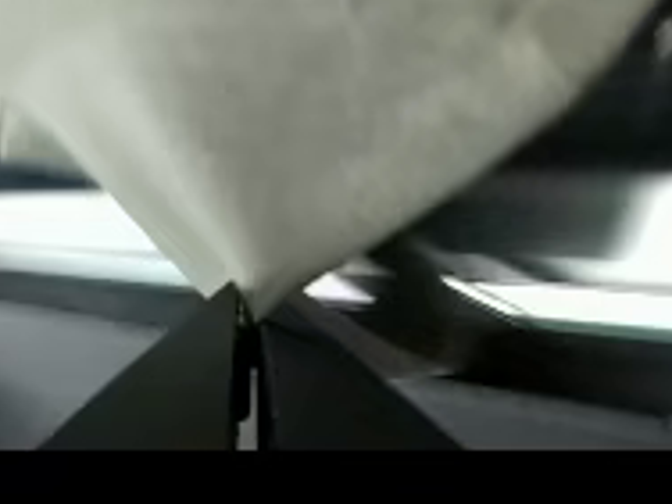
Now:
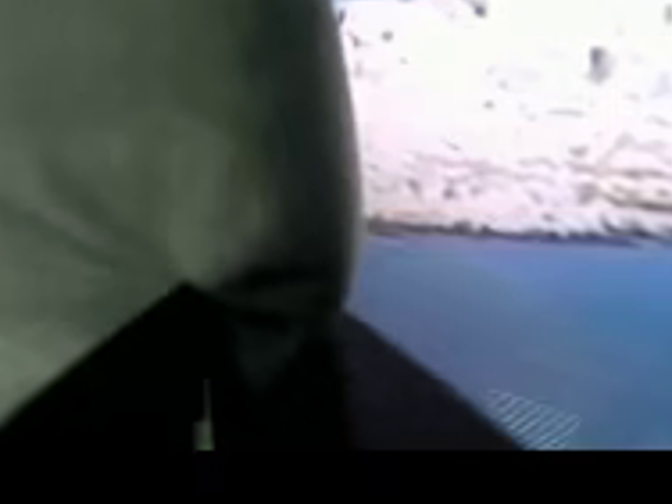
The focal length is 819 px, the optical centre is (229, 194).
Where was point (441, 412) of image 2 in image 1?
on the gripper
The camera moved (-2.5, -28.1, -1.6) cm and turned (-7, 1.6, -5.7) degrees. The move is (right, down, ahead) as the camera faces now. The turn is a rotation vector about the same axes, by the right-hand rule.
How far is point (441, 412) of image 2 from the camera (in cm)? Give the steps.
Match in image 1: it moves with the camera, so can't triangulate
Estimated depth ~ 10.9 cm
